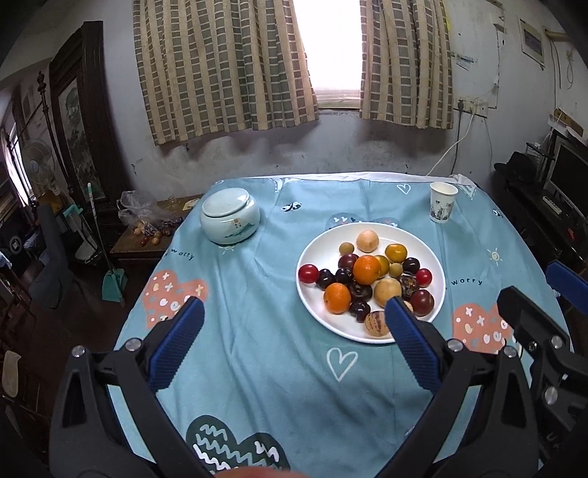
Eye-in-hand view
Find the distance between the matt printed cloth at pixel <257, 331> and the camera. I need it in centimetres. 31.9 centimetres.
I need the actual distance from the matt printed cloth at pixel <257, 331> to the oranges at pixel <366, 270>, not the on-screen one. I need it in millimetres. 188 millimetres.
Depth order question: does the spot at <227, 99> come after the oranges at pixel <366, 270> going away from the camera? Yes.
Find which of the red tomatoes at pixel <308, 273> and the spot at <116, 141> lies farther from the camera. The spot at <116, 141>.
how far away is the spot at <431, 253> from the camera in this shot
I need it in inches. 14.1 inches.
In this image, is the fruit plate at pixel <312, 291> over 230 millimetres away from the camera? Yes.
